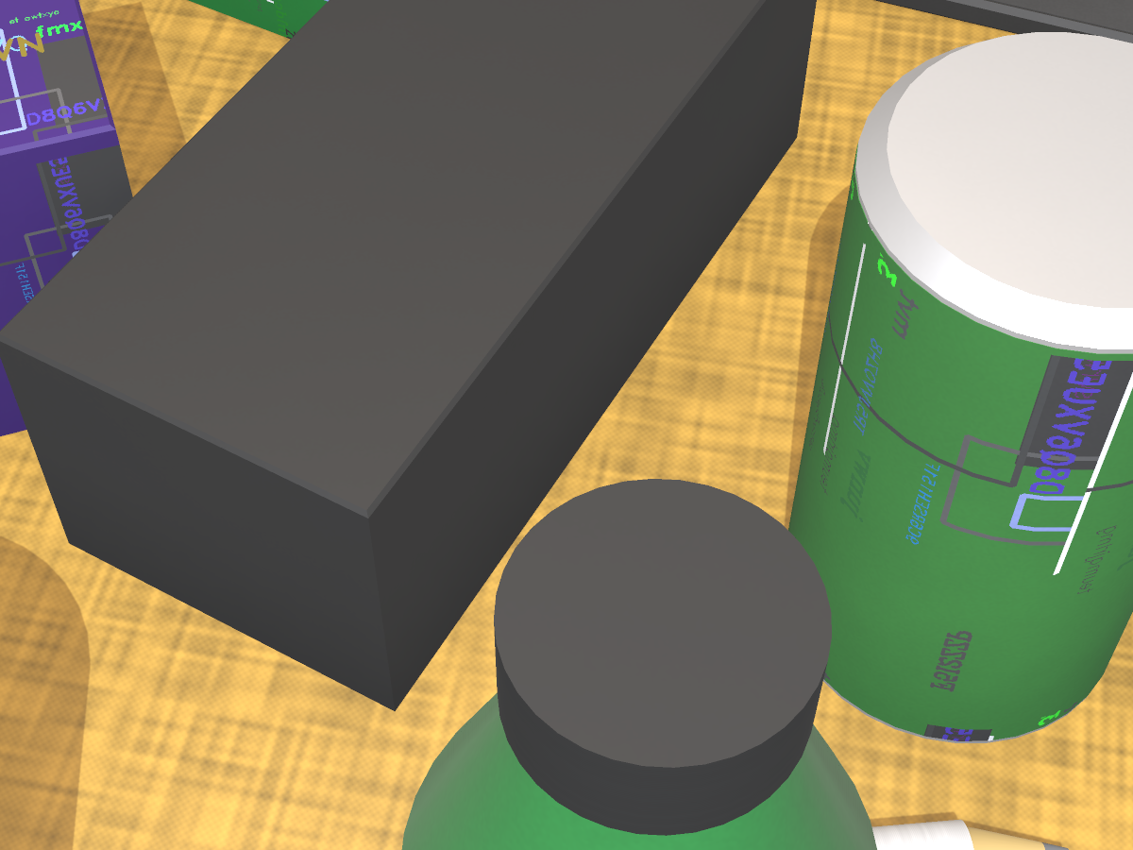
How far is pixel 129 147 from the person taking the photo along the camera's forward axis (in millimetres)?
445

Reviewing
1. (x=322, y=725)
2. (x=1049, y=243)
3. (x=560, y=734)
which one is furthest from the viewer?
(x=322, y=725)

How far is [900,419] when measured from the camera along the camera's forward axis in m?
0.283

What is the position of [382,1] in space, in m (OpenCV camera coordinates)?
(-0.038, -0.087, 0.378)

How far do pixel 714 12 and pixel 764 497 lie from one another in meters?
0.101

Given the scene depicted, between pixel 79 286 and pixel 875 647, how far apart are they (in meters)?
0.157

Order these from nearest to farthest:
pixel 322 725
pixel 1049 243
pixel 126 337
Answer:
pixel 1049 243
pixel 126 337
pixel 322 725

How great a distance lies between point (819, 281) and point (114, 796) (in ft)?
0.630

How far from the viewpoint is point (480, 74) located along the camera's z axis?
0.364 metres

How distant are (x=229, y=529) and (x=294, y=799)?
53 millimetres

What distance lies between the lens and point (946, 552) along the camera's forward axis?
29.7cm

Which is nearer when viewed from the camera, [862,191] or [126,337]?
[862,191]

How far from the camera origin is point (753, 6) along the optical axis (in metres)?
0.378

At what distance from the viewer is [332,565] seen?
318 millimetres

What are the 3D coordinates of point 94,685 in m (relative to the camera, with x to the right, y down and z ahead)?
(-0.091, 0.050, 0.354)

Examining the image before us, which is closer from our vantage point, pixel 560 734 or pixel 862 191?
pixel 560 734

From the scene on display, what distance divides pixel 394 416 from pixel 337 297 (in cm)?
2.9

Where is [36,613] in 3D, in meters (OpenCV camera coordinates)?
(-0.105, 0.037, 0.363)

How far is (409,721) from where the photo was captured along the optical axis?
0.349 m

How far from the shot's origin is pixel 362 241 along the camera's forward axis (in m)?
0.336

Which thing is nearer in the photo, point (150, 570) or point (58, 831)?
point (58, 831)

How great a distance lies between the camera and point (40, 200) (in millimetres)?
344

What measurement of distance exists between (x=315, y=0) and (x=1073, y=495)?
25.1cm
